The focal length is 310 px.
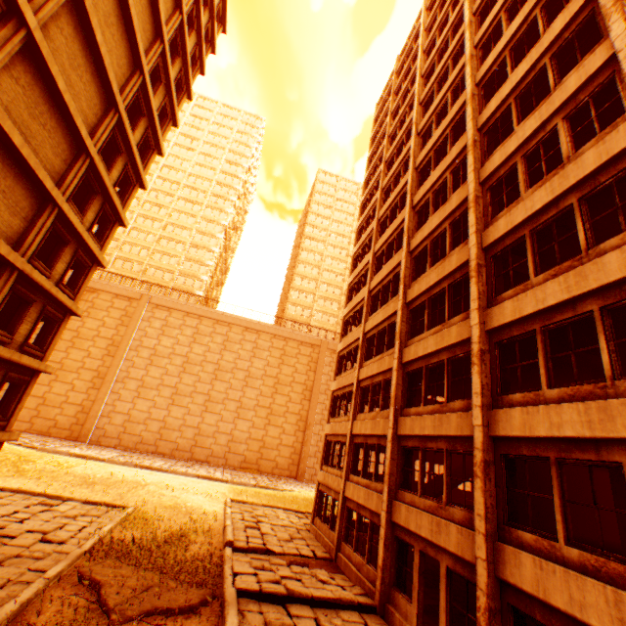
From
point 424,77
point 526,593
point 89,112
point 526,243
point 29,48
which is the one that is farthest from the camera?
point 424,77

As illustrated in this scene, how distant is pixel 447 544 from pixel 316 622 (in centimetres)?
461

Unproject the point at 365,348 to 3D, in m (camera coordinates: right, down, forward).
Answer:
(3.21, 2.19, 19.17)

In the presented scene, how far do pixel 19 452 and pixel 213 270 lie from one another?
129 feet

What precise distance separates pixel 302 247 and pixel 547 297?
55692 millimetres

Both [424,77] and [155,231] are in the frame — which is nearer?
[424,77]

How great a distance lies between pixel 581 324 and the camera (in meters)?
8.61

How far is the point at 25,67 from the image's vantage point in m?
10.2

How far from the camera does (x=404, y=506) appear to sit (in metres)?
11.0

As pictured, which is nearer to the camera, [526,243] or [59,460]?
[526,243]

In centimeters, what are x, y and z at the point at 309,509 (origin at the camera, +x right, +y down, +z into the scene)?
(-29, 1636, 2611)

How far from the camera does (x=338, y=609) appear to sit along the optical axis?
404 inches

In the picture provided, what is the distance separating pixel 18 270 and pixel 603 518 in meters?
26.4

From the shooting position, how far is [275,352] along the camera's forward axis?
43.5 m

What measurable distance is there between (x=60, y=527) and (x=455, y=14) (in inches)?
1350

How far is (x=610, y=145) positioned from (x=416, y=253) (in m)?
8.79

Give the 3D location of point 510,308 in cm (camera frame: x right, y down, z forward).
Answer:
(551, -12, 875)

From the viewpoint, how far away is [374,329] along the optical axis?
60.9 ft

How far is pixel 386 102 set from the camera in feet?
104

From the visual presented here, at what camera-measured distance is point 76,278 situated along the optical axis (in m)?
16.3

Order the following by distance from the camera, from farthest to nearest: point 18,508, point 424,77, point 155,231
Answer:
point 155,231
point 424,77
point 18,508

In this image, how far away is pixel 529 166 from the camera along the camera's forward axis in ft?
36.5

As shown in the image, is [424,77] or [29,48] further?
[424,77]
